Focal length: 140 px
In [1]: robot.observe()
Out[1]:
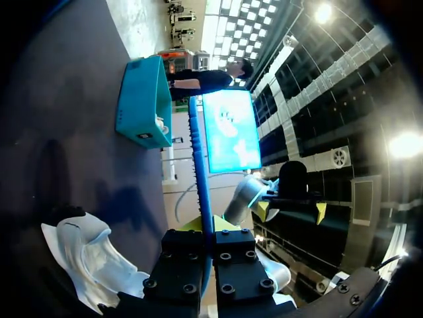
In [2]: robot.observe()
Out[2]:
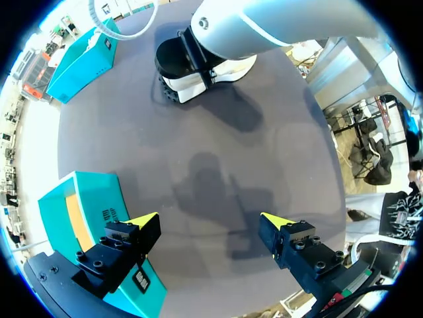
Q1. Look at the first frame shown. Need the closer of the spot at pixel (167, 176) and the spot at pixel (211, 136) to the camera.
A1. Going with the spot at pixel (211, 136).

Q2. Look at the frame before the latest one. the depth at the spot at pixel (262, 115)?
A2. About 6.78 m from the camera.

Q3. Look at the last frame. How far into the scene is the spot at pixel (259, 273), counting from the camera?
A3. Roughly 0.28 m.

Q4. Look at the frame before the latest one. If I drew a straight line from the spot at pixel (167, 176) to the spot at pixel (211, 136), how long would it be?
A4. Around 0.83 m.

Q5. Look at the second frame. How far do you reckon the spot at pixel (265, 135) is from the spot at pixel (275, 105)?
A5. About 0.10 m, straight-line.

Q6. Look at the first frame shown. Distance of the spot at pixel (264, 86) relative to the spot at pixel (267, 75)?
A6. It's about 0.68 m.

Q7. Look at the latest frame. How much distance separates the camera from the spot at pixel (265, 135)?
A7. Estimated at 0.32 m.

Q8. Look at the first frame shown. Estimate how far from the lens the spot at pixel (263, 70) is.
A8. It's roughly 5.83 m from the lens.

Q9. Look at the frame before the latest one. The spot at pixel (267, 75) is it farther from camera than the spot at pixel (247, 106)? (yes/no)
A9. yes

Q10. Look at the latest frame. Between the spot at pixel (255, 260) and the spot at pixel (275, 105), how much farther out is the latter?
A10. It's 0.05 m farther away.

